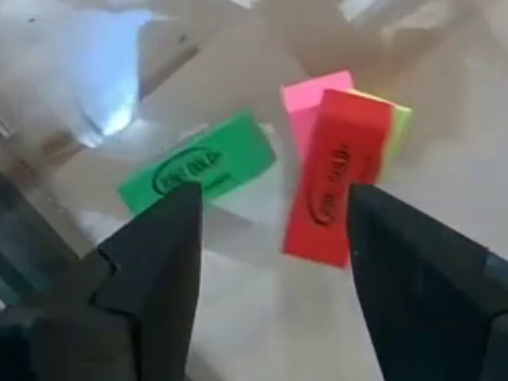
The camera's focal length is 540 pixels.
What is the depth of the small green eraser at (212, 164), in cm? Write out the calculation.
Physical span ≈ 5.3 cm
Endpoints: (130, 208), (265, 136)
Apparent span = √((265 - 130)² + (208 - 136)²) = 153 px
Distance from the camera = focal length · physical span / apparent span = 540 · 5.3 / 153 = 18.7 cm
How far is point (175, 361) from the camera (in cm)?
8.0
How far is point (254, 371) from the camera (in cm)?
20.1
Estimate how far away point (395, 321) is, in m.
0.083
